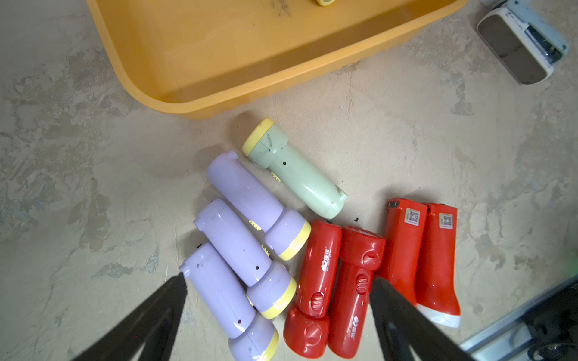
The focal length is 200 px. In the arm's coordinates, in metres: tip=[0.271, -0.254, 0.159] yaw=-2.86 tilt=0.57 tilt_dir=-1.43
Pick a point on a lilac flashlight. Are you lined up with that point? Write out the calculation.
Lilac flashlight: at (284, 224)
Spot straight below the gripper: (271, 241)
Error right in the picture: about 0.012 m
Error up in the picture: about 0.014 m
Picture right, in the arm's axes = (cos(yaw), sin(yaw)) = (cos(-2.86), sin(-2.86)) = (-0.961, -0.278)
Picture up, in the arm's axes = (-sin(yaw), cos(yaw)) = (0.278, -0.961)
Move = error right * picture right + error up * picture up = 0.012 * (-0.961, -0.278) + 0.014 * (0.278, -0.961) = (-0.008, -0.017) m
New position = tip + move = (0.271, -0.254) + (-0.008, -0.017) = (0.263, -0.271) m
Distance to move = sqrt((-0.008)^2 + (-0.017)^2) = 0.019 m
Lined up (within 0.02 m)? 0.019 < 0.02, so yes
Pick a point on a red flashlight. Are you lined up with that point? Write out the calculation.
Red flashlight: at (362, 243)
Spot straight below the gripper: (271, 241)
Error right in the picture: about 0.090 m
Error up in the picture: about -0.004 m
Picture right, in the arm's axes = (cos(yaw), sin(yaw)) = (cos(-2.86), sin(-2.86)) = (-0.961, -0.278)
Picture up, in the arm's axes = (-sin(yaw), cos(yaw)) = (0.278, -0.961)
Move = error right * picture right + error up * picture up = 0.090 * (-0.961, -0.278) + (-0.004) * (0.278, -0.961) = (-0.088, -0.021) m
New position = tip + move = (0.271, -0.254) + (-0.088, -0.021) = (0.183, -0.275) m
Distance to move = sqrt((-0.088)^2 + (-0.021)^2) = 0.090 m
Lined up (within 0.02 m)? 0.090 >= 0.02, so no
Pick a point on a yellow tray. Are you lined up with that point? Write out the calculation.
Yellow tray: at (199, 57)
Spot straight below the gripper: (271, 241)
Error right in the picture: about -0.081 m
Error up in the picture: about 0.192 m
Picture right, in the arm's axes = (cos(yaw), sin(yaw)) = (cos(-2.86), sin(-2.86)) = (-0.961, -0.278)
Picture up, in the arm's axes = (-sin(yaw), cos(yaw)) = (0.278, -0.961)
Move = error right * picture right + error up * picture up = -0.081 * (-0.961, -0.278) + 0.192 * (0.278, -0.961) = (0.131, -0.162) m
New position = tip + move = (0.271, -0.254) + (0.131, -0.162) = (0.402, -0.416) m
Distance to move = sqrt(0.131^2 + (-0.162)^2) = 0.208 m
Lined up (within 0.02 m)? 0.208 >= 0.02, so no
